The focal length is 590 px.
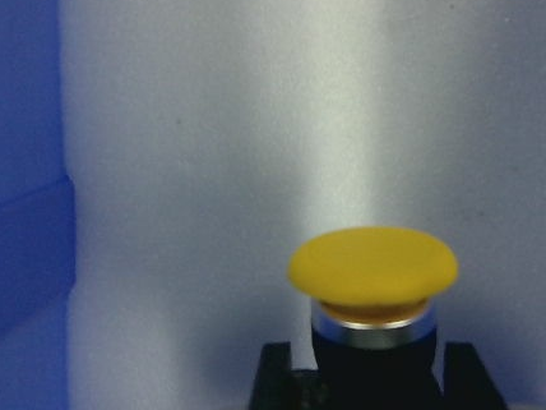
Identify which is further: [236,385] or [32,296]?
[236,385]

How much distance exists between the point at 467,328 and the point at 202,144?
0.101m

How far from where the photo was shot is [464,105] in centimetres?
17.4

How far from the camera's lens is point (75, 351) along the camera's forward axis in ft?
0.636

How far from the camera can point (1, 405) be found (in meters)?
0.155

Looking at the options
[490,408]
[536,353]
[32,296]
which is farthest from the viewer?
[536,353]

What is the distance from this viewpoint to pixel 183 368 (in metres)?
0.194

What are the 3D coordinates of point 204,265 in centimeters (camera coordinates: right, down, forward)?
(-2.1, 1.8, 18.8)

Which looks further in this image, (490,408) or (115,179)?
(115,179)

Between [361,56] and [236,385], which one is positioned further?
[236,385]

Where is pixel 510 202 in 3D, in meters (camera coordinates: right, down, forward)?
(0.073, -0.001, 0.179)

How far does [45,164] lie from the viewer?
17.2 centimetres

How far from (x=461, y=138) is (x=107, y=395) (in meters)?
0.137

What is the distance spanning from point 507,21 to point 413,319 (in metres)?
0.095

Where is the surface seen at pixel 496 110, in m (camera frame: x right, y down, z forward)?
(0.068, -0.029, 0.174)

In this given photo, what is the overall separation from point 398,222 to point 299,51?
60 millimetres

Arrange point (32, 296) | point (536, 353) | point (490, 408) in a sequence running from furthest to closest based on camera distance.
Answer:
point (536, 353), point (32, 296), point (490, 408)

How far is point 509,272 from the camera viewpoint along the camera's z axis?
18.3cm

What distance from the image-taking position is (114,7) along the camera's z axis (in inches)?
6.91

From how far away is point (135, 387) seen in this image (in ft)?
0.643

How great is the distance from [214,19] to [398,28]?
0.179ft

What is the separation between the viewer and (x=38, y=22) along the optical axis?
0.165 m

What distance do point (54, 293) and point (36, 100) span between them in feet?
0.180
